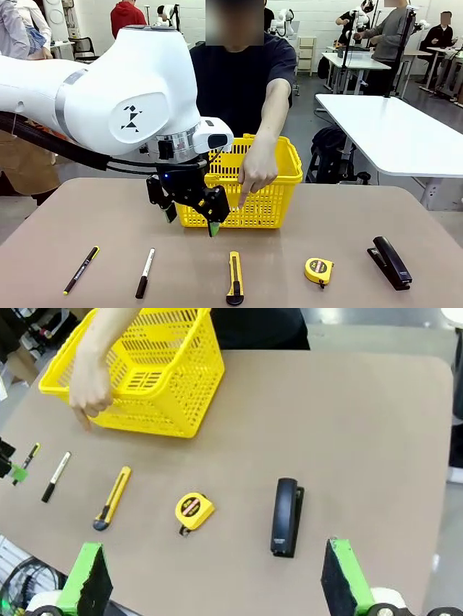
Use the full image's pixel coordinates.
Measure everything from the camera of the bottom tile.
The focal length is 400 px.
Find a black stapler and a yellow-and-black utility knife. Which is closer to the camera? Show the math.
Black stapler: at (286, 516), depth ≈ 57.5 cm
Yellow-and-black utility knife: at (112, 498), depth ≈ 78.1 cm
Compare the depths: 57.5 < 78.1
Closer: black stapler
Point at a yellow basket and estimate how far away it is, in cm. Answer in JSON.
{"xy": [146, 366], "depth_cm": 99.3}
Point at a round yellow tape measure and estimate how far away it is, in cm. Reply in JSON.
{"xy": [194, 508], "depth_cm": 67.7}
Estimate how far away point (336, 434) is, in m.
0.67
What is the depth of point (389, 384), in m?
0.68
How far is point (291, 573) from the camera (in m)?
0.56
